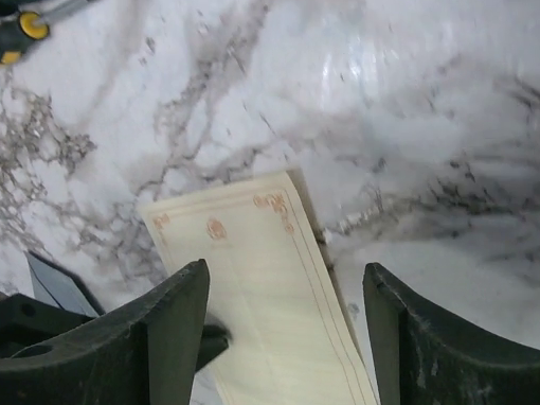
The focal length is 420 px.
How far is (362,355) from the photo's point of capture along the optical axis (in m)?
0.20

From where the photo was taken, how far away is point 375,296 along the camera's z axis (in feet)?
0.41

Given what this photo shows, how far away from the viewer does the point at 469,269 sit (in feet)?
0.49

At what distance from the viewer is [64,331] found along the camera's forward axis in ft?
0.74

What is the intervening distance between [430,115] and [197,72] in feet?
0.38

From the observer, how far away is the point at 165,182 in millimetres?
257

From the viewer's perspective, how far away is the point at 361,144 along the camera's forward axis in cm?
16.0

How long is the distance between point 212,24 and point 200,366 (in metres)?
0.20

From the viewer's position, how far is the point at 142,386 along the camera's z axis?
0.09 meters

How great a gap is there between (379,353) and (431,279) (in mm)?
53

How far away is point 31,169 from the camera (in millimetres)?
390

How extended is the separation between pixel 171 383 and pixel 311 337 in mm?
122

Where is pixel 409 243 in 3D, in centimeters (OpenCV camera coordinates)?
(5.6, 1.6, 16.1)

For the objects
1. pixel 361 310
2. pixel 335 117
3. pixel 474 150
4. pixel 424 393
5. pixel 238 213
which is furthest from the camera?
pixel 238 213

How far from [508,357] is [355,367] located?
15.6 centimetres

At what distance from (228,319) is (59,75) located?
0.20 meters

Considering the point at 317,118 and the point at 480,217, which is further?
the point at 317,118

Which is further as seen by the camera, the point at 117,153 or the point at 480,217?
the point at 117,153

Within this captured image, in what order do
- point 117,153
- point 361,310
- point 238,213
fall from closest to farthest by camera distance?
point 361,310 → point 238,213 → point 117,153

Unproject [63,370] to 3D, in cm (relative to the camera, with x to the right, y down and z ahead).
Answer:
(-3.1, 2.6, 6.4)

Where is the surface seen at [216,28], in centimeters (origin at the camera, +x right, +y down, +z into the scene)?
(-2.3, -7.7, 18.8)

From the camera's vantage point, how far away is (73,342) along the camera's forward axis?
0.273 feet

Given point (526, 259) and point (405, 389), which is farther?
point (526, 259)
